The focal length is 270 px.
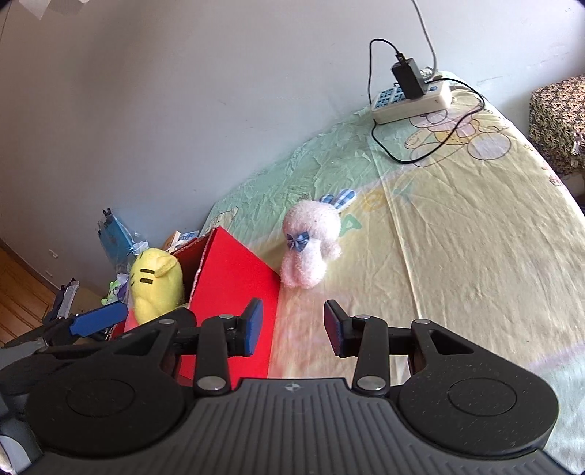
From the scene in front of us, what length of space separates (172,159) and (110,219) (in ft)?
1.499

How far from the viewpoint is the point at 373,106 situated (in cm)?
48.6

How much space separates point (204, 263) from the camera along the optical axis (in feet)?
0.979

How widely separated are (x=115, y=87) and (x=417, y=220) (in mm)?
819

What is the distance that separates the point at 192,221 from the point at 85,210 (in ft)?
1.909

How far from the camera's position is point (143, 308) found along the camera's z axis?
282 millimetres

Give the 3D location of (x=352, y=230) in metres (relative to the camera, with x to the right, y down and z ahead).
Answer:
(0.081, -0.010, 0.370)

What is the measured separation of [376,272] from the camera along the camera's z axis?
0.987 feet

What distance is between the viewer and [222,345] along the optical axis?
0.245 ft

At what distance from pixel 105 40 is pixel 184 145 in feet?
1.376

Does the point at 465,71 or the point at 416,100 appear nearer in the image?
the point at 416,100

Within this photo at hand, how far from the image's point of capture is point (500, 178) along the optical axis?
247 millimetres

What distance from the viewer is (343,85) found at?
1.829 feet

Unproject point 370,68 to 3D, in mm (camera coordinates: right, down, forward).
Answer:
(173, -381, 513)

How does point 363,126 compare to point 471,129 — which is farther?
point 363,126

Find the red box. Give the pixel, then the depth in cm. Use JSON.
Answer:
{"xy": [234, 285], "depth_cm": 32.2}

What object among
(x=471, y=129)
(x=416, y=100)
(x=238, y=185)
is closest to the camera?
(x=471, y=129)

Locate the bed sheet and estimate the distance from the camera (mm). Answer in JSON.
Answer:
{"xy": [457, 238], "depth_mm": 252}

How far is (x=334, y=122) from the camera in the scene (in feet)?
2.066

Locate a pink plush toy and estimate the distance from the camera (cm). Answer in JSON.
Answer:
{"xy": [311, 249], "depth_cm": 34.1}
